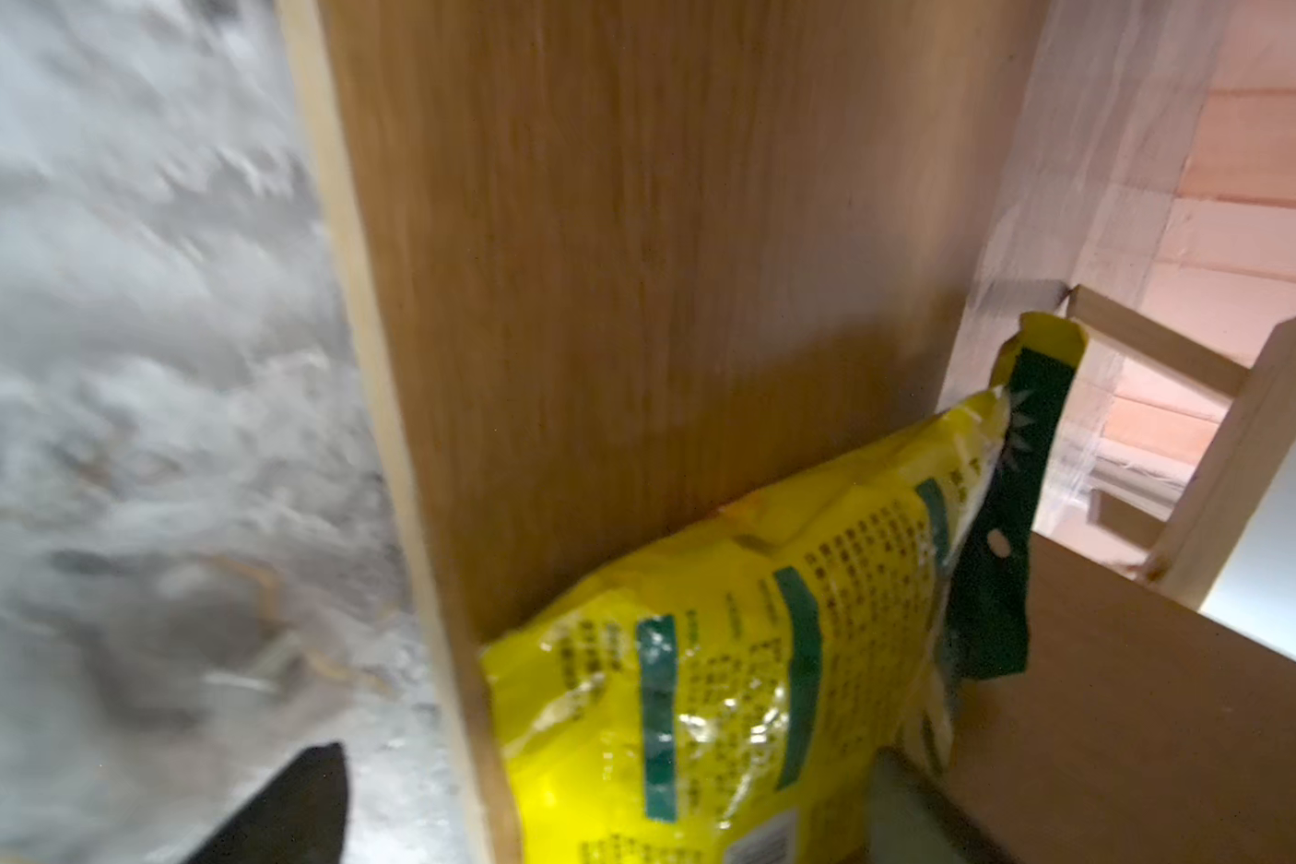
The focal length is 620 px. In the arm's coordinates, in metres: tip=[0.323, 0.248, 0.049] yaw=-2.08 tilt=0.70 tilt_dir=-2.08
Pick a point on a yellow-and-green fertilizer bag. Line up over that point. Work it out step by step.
Yellow-and-green fertilizer bag: pixel (705, 692)
Where the gripper would land: (600, 765)
Error right in the image ~ 0.016 m
Error up in the image ~ 0.010 m
Image right, in the arm's axes = (cos(yaw), sin(yaw)) = (cos(-2.08), sin(-2.08)) = (-0.487, -0.873)
Image up, in the arm's axes = (-sin(yaw), cos(yaw)) = (0.873, -0.487)
Move = error right * image right + error up * image up = 0.016 * (-0.487, -0.873) + 0.010 * (0.873, -0.487) = (0.001, -0.019) m
Target = tip + move = (0.323, 0.248) + (0.001, -0.019) = (0.324, 0.229) m
Length of the move = sqrt(0.001**2 + (-0.019)**2) = 0.019 m
Lined up before moving (within 0.02 m)? 0.019 < 0.02, so yes
